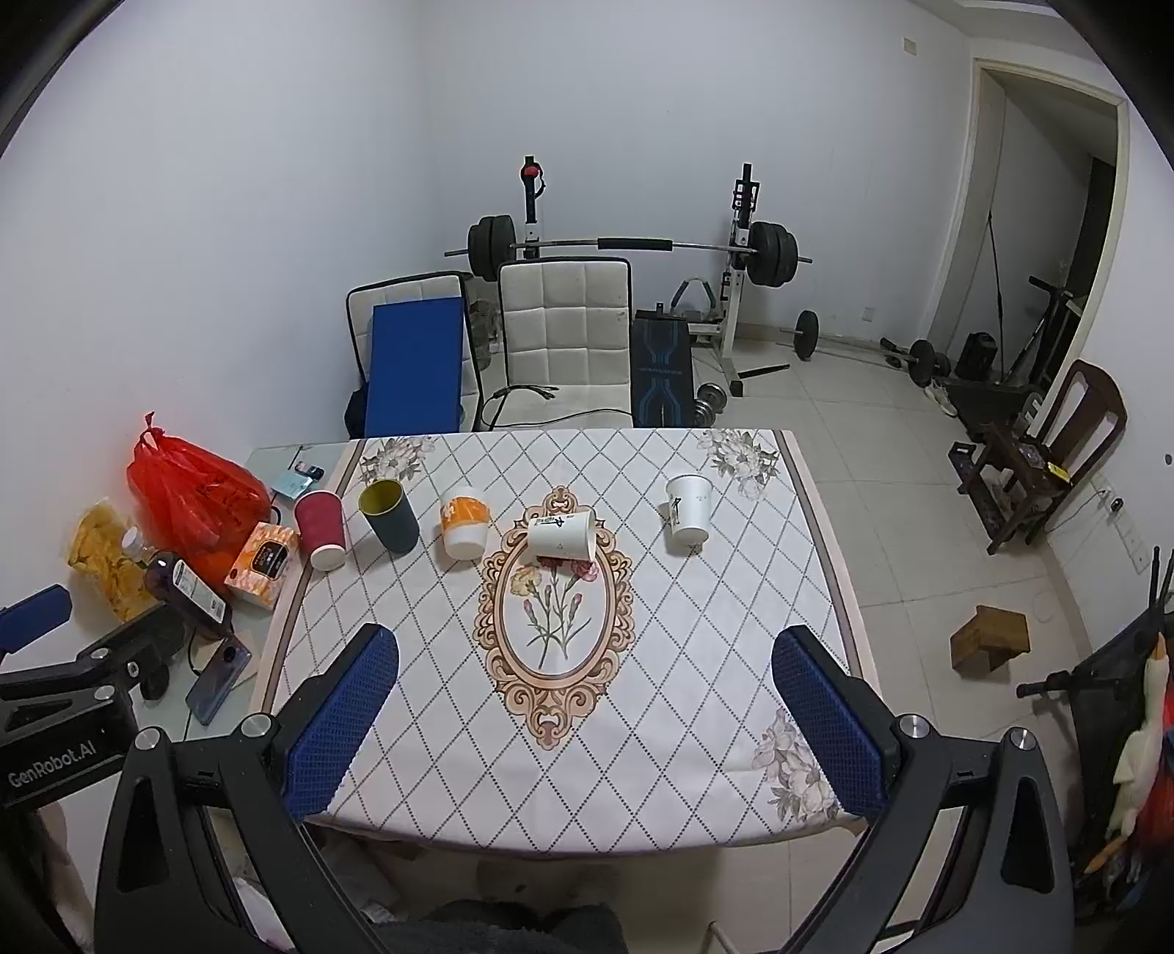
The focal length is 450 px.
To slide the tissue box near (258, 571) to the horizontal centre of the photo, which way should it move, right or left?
right
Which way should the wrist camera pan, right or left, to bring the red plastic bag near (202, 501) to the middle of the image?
left
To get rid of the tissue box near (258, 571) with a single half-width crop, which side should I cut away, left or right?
left
